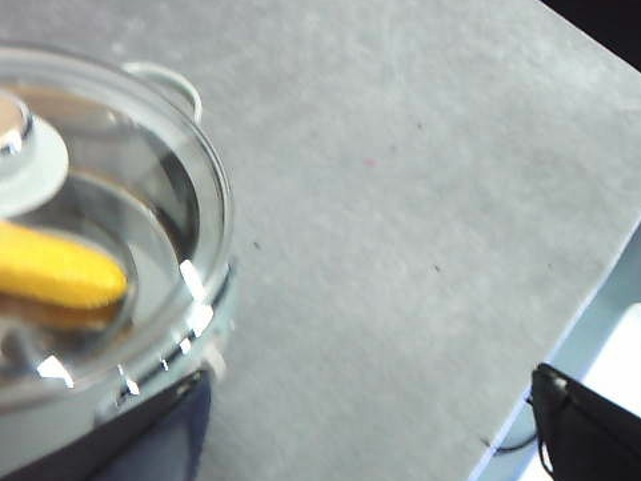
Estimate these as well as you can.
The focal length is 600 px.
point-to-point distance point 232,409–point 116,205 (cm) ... 17
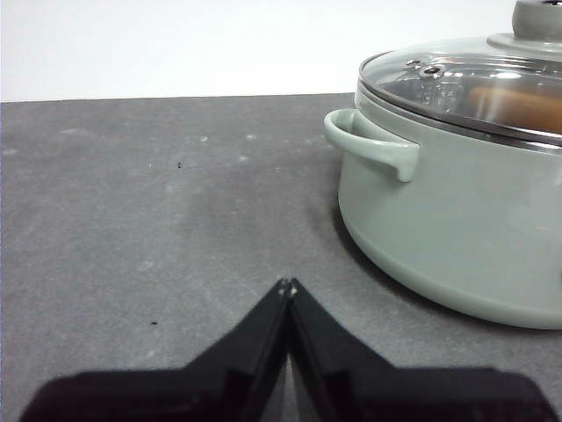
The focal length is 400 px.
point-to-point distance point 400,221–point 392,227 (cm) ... 1
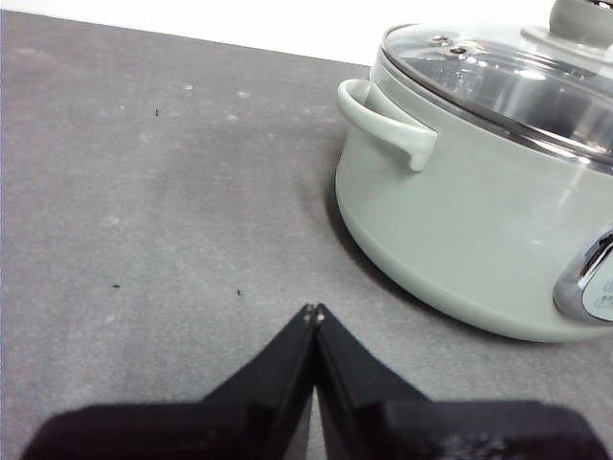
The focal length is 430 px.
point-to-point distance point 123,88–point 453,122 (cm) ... 39
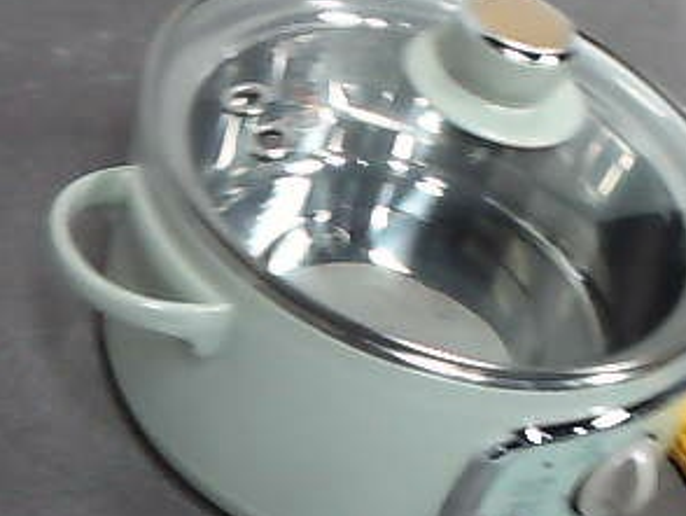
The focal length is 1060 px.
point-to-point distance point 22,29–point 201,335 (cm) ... 34
